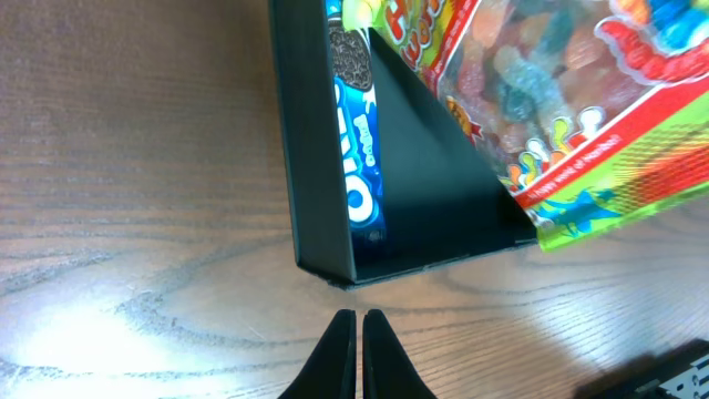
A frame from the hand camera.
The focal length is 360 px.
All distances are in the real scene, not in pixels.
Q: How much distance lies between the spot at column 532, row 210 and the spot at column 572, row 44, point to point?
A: 0.080 meters.
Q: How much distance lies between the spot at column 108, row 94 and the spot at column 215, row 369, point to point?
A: 0.173 meters.
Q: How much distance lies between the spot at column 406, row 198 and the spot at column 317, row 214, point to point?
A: 0.094 meters.
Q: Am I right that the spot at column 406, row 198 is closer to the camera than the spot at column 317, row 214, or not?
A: Nope.
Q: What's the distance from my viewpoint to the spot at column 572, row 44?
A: 0.140 meters.
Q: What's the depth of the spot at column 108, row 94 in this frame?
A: 0.199 meters.
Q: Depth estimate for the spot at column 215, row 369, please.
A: 0.220 meters.
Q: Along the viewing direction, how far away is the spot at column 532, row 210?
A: 0.186 meters.
